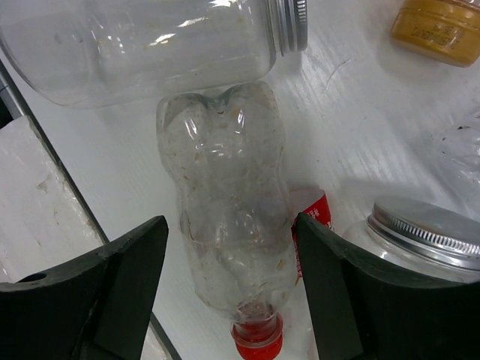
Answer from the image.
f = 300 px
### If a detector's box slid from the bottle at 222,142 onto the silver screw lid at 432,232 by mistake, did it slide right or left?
Right.

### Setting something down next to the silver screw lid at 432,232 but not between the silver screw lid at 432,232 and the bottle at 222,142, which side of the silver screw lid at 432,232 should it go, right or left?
Right.

